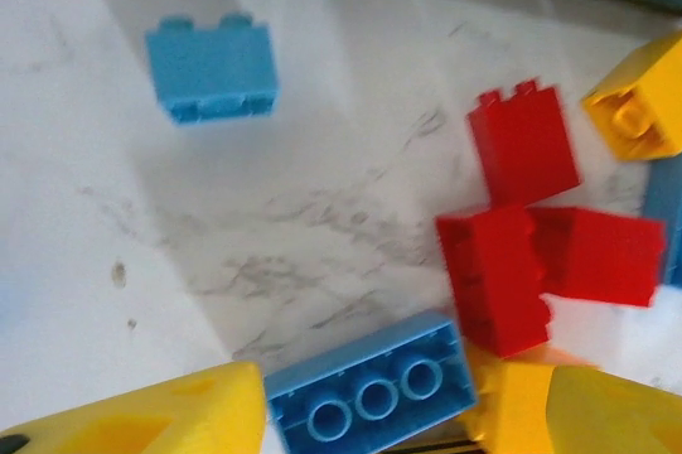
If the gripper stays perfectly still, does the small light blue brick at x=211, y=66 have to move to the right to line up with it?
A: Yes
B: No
A

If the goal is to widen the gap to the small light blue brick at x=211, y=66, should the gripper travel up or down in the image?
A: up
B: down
B

